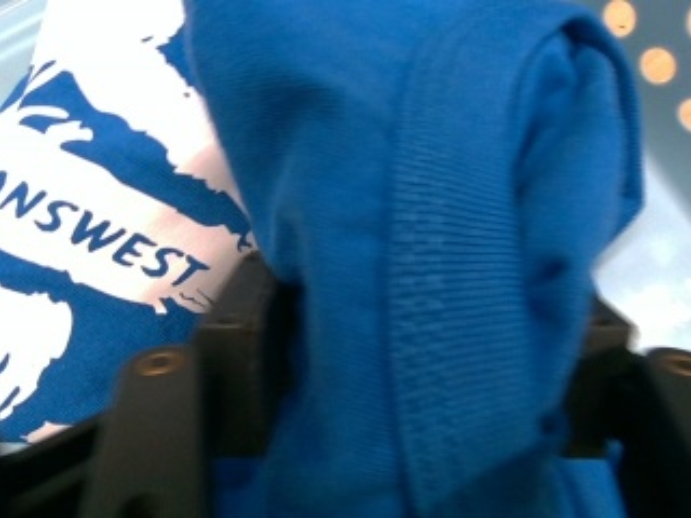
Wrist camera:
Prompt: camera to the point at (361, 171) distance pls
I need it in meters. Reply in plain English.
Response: The distance from the camera to the point at (361, 171) is 0.060 meters.

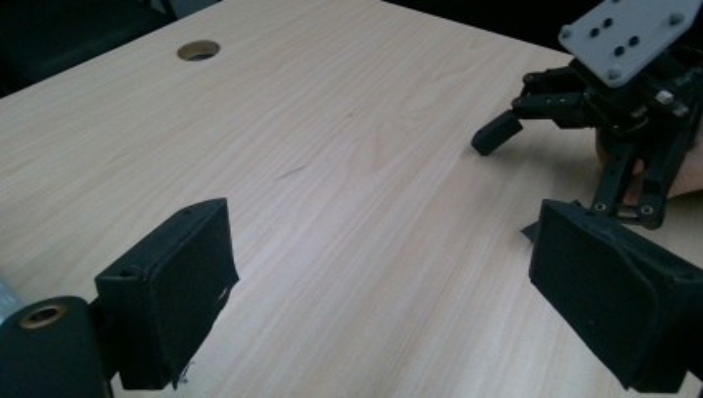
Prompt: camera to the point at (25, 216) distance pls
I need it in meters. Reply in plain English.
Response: The distance from the camera to the point at (25, 216) is 0.265 meters.

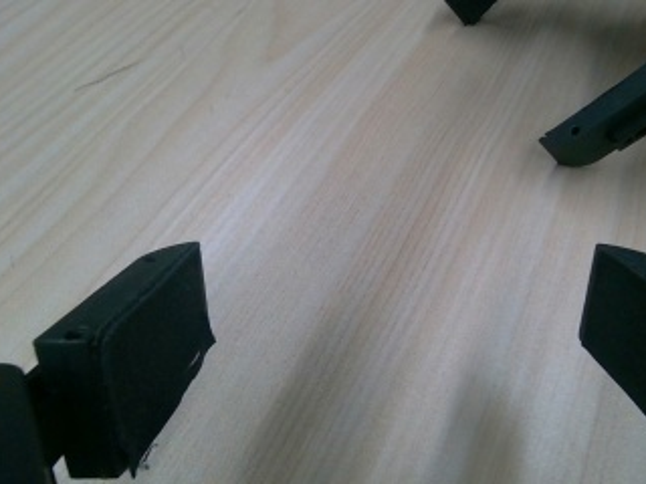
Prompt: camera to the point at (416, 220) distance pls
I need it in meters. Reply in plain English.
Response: The distance from the camera to the point at (416, 220) is 0.151 meters.

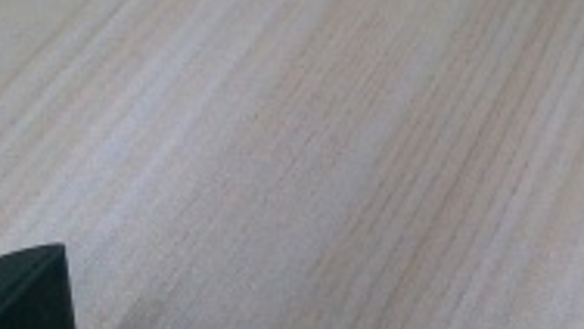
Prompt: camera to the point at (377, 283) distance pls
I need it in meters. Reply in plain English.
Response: The distance from the camera to the point at (377, 283) is 0.105 meters.

